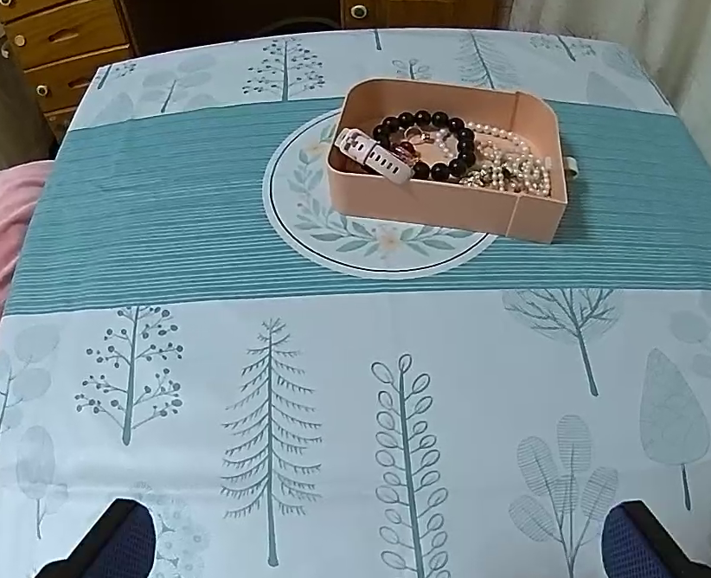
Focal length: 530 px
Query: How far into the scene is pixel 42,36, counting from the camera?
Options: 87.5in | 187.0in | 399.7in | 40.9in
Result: 40.9in
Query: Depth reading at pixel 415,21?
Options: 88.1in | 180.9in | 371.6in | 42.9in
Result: 42.9in
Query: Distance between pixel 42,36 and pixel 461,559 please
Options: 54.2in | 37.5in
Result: 54.2in
